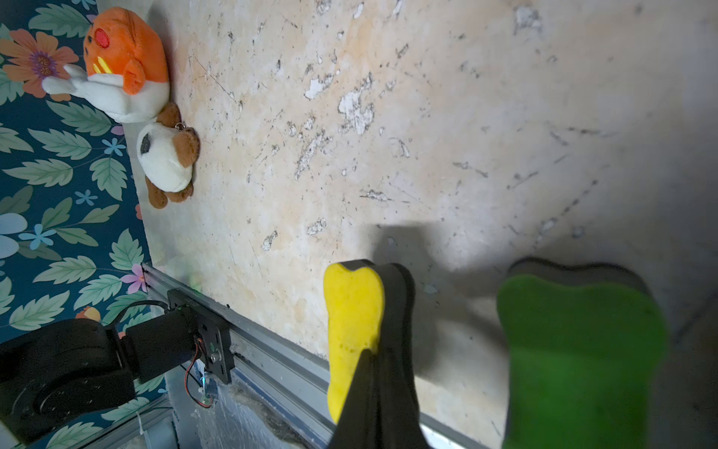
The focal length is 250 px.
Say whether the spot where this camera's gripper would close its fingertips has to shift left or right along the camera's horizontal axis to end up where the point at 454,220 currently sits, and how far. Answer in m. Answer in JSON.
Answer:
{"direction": "right", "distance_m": 0.034}

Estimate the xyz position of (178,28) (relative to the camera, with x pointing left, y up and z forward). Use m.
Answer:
(0.184, 0.169, 0.240)

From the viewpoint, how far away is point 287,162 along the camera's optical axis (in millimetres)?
168

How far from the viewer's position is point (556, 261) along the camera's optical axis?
8.5cm

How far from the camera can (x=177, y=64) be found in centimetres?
25.3

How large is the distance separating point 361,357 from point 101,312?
68.8 centimetres

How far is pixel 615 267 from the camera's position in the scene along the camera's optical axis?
74 millimetres

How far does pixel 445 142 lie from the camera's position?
0.101 metres

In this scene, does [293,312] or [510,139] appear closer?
[510,139]

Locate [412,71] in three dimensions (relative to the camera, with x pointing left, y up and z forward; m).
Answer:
(-0.018, 0.057, 0.105)

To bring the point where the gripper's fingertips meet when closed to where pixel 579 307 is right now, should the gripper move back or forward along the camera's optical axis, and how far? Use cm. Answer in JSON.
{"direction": "back", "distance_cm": 2.9}

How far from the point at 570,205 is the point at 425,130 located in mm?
57

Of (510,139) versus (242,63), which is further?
(242,63)

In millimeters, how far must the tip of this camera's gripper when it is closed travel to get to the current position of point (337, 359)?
17

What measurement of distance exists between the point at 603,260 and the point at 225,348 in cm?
32.9

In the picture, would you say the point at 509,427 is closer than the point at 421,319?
Yes

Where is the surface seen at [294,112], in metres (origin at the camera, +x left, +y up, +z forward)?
(0.046, 0.061, 0.155)

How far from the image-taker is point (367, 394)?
0.229 feet

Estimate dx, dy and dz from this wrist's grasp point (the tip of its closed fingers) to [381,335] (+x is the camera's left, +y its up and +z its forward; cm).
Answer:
(-0.4, 1.3, -0.8)

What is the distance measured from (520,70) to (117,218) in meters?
0.718

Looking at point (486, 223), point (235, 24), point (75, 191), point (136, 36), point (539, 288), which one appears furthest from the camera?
point (75, 191)

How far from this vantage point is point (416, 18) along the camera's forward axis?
0.101 m

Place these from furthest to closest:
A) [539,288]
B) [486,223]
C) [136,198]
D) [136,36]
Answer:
[136,198], [136,36], [486,223], [539,288]

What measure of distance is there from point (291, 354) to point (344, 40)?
0.209 meters

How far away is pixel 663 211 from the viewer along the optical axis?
0.068 m

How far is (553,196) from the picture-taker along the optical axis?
0.271ft

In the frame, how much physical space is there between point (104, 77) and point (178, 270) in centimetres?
25.2
